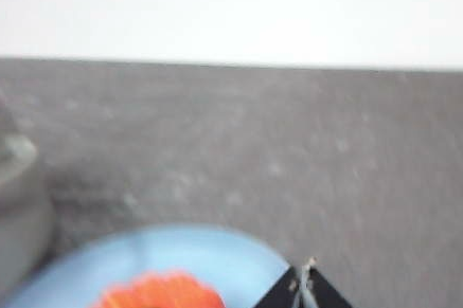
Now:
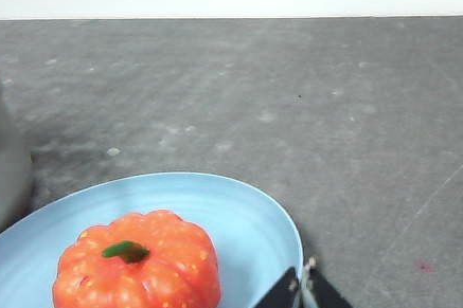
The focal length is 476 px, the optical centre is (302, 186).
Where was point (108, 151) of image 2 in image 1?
[125, 201]
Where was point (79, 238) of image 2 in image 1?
[104, 300]
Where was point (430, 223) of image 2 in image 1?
[427, 284]
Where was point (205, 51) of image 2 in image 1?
[217, 99]
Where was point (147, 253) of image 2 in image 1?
out of view
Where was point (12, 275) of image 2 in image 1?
out of view
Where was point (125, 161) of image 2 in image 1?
[141, 211]
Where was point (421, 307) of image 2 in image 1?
out of view
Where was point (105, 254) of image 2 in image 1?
out of view
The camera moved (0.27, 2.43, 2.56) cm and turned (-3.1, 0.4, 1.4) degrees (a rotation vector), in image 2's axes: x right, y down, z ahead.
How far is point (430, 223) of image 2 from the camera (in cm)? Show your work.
Match in image 1: (427, 284)
Lens distortion: small
Without the rotation = (427, 284) rotated by (3.1, -0.4, -1.4) degrees = (424, 254)
Shift in y = 254 - 223 = 31 px
Pixels from centre = 254 - 186 = 68 px
Depth = (focal length * move down - pixels from centre * move ahead) / shift = (476 * 2.43 - 68 * 2.56) / 31 = (1156.68 - 174.08) / 31 = 982.6 / 31 = 31.7 cm
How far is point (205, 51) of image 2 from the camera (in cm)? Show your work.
Match in image 1: (217, 99)
Lens distortion: small
Without the rotation = (217, 99) rotated by (3.1, -0.4, -1.4) degrees = (210, 74)
Shift in y = 74 - 51 = 23 px
Pixels from centre = 74 - 186 = -112 px
Depth = (focal length * move down - pixels from centre * move ahead) / shift = (476 * 2.43 - (-112) * 2.56) / 23 = (1156.68 - (-286.72)) / 23 = 1443.4 / 23 = 62.8 cm
